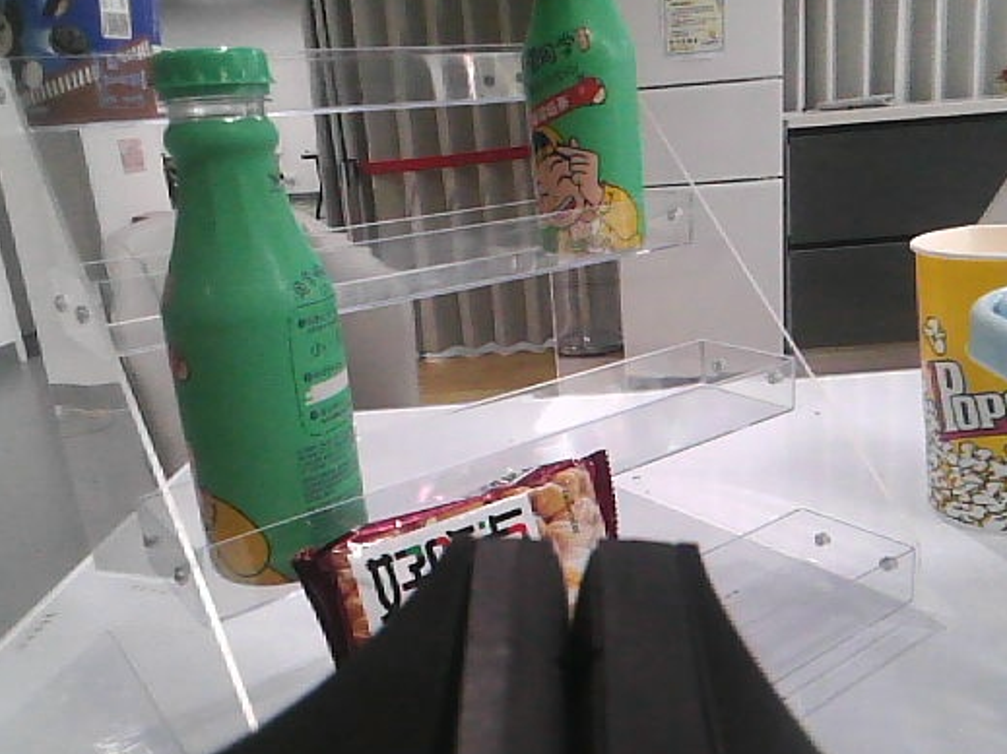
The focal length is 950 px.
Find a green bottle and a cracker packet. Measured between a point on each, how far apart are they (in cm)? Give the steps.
Green bottle: pixel (255, 340), depth ~ 35.6 cm
Cracker packet: pixel (385, 563), depth ~ 35.5 cm
Difference in the image plane ~ 9.6 cm
Depth difference = 35.6 - 35.5 = 0.1 cm
Distance = sqrt(difference in the image plane**2 + depth difference**2) = sqrt(9.6**2 + 0.1**2) = 9.6 cm
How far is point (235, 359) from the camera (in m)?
0.357
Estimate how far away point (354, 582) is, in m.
0.349
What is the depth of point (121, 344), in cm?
40.6
